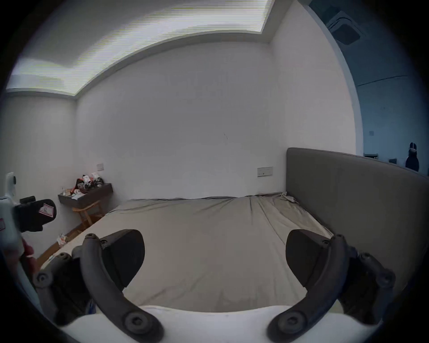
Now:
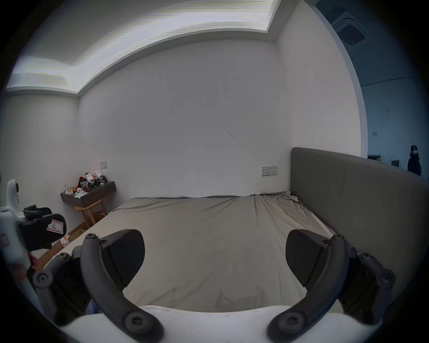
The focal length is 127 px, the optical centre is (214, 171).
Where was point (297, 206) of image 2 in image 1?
[293, 206]
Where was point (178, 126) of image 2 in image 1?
[174, 128]
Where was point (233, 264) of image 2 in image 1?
[227, 264]
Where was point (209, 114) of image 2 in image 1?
[204, 115]
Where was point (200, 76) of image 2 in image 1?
[196, 78]
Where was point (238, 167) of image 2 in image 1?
[233, 168]
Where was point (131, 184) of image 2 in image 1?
[128, 186]
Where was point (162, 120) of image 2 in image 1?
[158, 122]
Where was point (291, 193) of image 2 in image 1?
[287, 194]
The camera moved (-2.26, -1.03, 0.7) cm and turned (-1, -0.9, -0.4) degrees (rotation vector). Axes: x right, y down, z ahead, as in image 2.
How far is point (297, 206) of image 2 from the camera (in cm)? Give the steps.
Same point in image 1: (293, 206)
Lens distortion: too large to triangulate
Estimated depth ≈ 96.9 cm
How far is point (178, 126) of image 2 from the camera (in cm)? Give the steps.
Same point in image 1: (174, 128)
Lens distortion: small
Corrected for the turn = (174, 128) rotated by (1, 0.9, 0.4) degrees = (176, 125)
Disparity in x = 176 - 178 = -2 px, too small to triangulate
Estimated depth ≈ 122.9 cm
